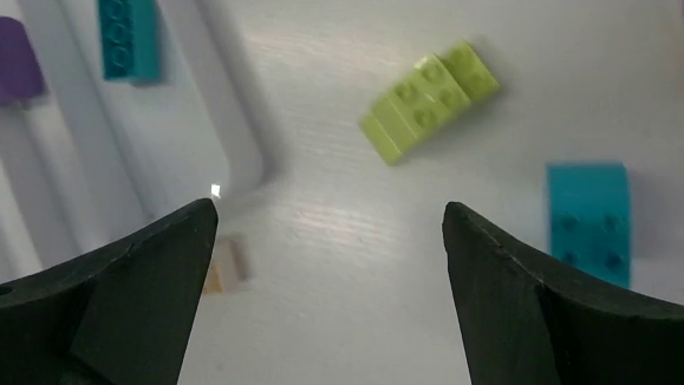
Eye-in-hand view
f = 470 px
(1) Which direction should the lime lego at column 429, row 99 be nudged, right or left, to bring it sideways toward the purple lego at column 0, row 60 in the picture?
Solution: Left
(2) In the picture, if the purple lego at column 0, row 60 slid a little to the left, would the sideways gap between the purple lego at column 0, row 60 and the teal lego at column 126, row 32 widen?
Solution: Yes
(3) If the lime lego at column 429, row 99 and the teal lego at column 126, row 32 traded places, would the lime lego at column 429, row 99 end up to the right or left of the teal lego at column 126, row 32?
Solution: Left
